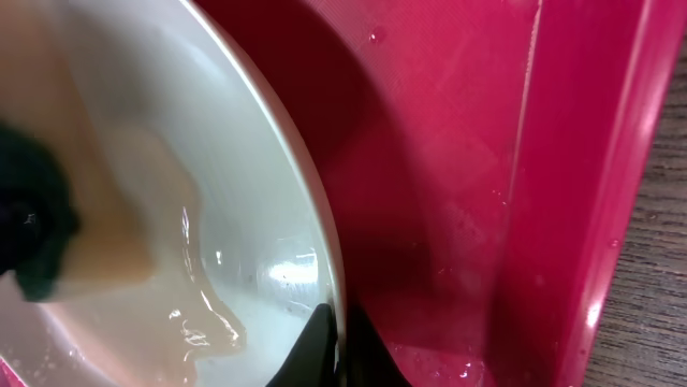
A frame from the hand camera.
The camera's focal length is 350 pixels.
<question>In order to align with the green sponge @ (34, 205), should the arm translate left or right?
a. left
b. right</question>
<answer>a.</answer>
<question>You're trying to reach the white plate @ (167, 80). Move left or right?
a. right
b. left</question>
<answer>b.</answer>
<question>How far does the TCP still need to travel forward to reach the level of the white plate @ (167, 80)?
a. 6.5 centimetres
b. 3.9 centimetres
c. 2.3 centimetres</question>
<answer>b.</answer>
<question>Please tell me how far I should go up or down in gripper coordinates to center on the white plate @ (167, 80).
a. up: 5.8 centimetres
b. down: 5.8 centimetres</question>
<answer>a.</answer>
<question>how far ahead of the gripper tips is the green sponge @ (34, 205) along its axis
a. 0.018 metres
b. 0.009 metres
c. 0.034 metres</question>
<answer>c.</answer>
